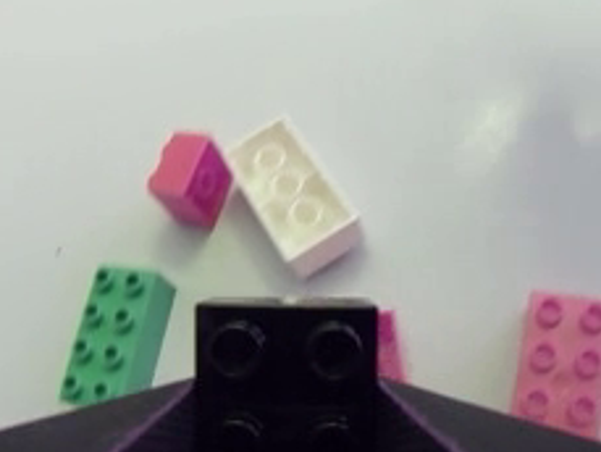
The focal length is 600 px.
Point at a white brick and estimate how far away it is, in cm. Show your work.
Location: (295, 198)
Opposite edges: (259, 220), (324, 177)
Apparent size = √((324 - 259)² + (220 - 177)²) = 78 px
Real size ≈ 3.1 cm
Distance = focal length · real size / apparent size = 600 · 3.1 / 78 = 23.8 cm
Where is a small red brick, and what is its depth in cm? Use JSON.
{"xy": [190, 177], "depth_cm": 24.3}
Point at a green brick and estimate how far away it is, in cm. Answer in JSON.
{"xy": [116, 335], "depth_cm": 23.2}
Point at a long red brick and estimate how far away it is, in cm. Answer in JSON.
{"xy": [568, 361], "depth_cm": 17.4}
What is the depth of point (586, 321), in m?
0.176
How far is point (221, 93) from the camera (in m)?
0.303
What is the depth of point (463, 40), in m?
0.271
